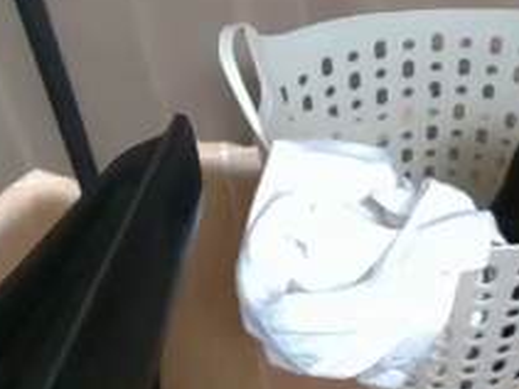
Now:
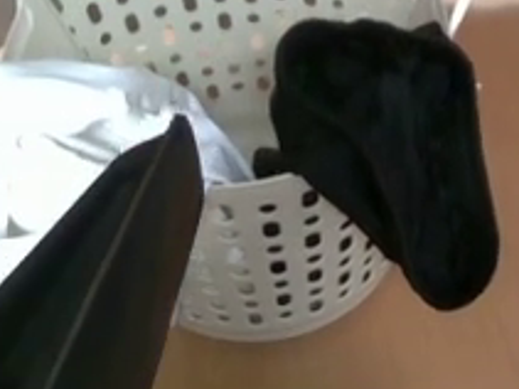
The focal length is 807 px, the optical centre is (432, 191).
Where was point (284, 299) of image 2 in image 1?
[498, 365]
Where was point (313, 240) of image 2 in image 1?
out of view
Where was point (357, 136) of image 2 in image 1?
out of view
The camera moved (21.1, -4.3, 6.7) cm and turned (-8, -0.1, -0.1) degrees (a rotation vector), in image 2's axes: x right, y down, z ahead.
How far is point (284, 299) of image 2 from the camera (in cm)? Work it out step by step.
Match in image 1: (498, 365)
Lens distortion: small
Without the rotation = (498, 365) rotated by (8, 0.1, 0.1) degrees = (498, 250)
Parallax in x = 498 − 284 = 214 px
Pixels from centre = 498 − 432 = 66 px
Depth = (focal length × move right − pixels from centre × move ahead) ÷ parallax = (807 × 21.1 − 66 × 6.7) ÷ 214 = (17027.7 − 442.2) ÷ 214 = 16585.5 ÷ 214 = 77.5 cm
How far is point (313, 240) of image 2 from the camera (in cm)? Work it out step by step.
Match in image 1: out of view, so can't triangulate
Depth by eye ≈ 70.0 cm
